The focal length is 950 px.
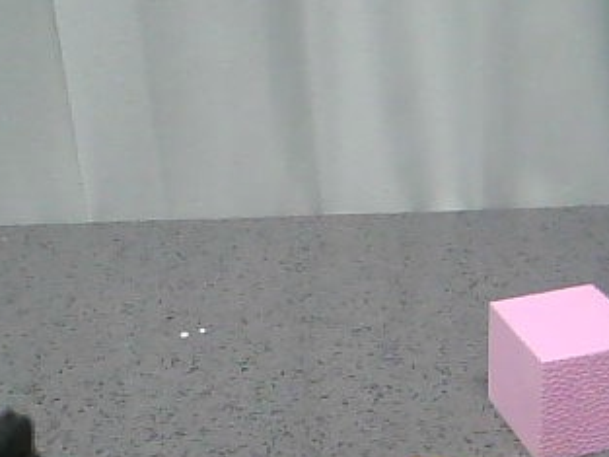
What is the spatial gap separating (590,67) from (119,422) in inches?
16.83

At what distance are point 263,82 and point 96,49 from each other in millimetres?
123

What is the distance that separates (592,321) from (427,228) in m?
0.275

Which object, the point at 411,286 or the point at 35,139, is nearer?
the point at 411,286

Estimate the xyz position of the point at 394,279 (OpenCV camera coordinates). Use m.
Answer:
(0.062, 0.035, 0.655)

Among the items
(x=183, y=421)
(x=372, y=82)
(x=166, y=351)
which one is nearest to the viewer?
(x=183, y=421)

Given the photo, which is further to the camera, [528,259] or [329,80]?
[329,80]

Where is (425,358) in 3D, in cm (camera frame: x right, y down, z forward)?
(7.1, 7.7, 55.6)

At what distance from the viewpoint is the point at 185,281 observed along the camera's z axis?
0.673 metres

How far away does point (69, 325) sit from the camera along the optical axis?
62.6 cm

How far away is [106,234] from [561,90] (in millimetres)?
366

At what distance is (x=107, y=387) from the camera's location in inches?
21.71

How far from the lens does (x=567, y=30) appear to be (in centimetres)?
69.5

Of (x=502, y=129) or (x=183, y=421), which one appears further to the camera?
(x=502, y=129)

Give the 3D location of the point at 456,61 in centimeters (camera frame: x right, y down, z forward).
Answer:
(11.3, -12.4, 71.2)

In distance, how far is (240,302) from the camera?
0.638m

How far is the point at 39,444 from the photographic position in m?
0.506

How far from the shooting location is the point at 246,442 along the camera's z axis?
0.494m

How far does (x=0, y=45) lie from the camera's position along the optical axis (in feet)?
2.383

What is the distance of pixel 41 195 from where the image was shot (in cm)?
77.2

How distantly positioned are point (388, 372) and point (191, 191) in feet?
0.928

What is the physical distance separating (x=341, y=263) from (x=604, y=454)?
0.267m

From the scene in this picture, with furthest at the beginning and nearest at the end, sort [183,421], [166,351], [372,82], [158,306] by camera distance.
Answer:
[372,82] → [158,306] → [166,351] → [183,421]
